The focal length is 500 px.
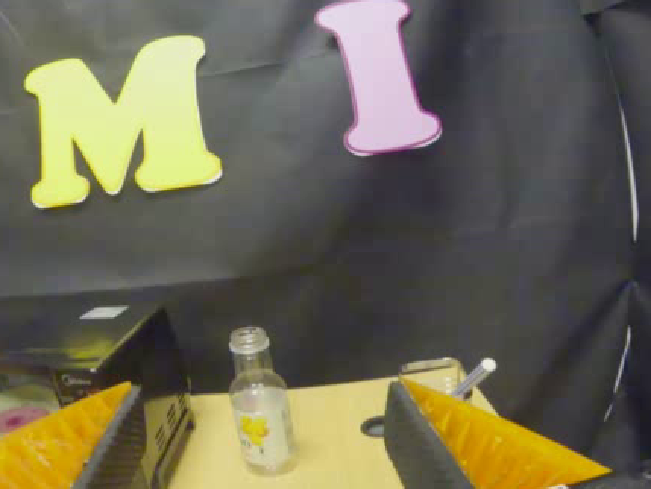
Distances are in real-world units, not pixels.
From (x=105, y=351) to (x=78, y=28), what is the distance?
27.16 inches

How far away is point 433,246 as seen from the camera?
79.1 centimetres

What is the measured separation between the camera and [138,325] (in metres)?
0.52

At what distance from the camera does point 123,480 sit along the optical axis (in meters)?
0.11

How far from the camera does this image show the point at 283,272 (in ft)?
2.59

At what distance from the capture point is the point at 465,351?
818 millimetres

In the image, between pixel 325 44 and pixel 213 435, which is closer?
pixel 213 435

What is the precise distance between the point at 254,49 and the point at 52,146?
410mm

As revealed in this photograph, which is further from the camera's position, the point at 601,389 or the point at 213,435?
the point at 601,389

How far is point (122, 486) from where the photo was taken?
110mm

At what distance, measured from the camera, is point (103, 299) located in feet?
2.58

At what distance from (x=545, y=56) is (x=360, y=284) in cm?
55.4

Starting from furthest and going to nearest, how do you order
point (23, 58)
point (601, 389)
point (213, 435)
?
point (601, 389) > point (23, 58) > point (213, 435)

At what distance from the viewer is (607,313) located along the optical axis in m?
0.80

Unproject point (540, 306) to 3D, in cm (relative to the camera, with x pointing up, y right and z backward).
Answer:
(-12.9, 38.6, -80.4)

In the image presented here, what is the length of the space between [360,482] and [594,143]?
70.5 centimetres

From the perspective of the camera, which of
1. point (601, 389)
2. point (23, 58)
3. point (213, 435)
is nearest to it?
point (213, 435)

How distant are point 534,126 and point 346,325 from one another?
49.5 cm

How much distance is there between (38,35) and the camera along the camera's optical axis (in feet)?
2.37

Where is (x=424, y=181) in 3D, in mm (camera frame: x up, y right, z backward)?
(113, 162, -776)

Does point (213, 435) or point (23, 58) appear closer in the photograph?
point (213, 435)

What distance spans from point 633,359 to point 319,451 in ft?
2.12

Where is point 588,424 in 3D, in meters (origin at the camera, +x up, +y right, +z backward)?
(-0.429, 0.555, -0.839)
